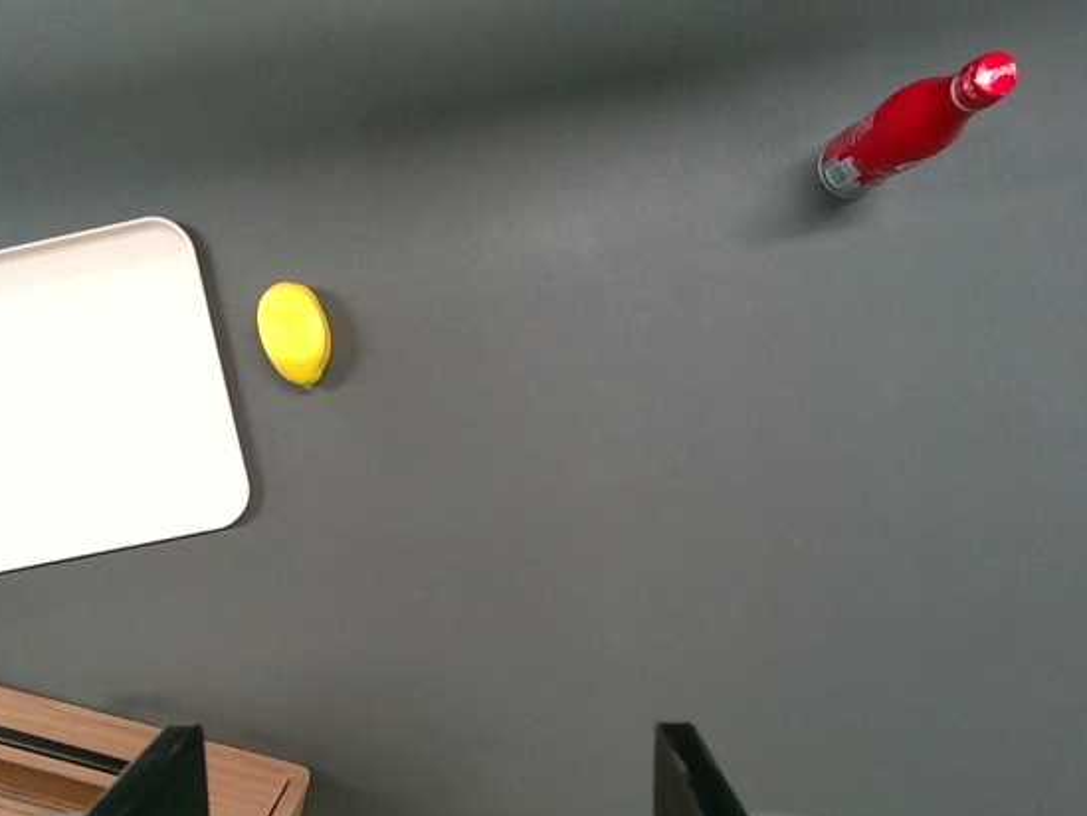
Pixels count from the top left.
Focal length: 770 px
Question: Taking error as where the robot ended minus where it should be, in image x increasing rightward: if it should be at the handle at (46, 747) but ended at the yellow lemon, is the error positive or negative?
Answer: positive

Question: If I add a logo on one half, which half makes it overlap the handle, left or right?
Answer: left

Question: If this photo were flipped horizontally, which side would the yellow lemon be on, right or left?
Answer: right

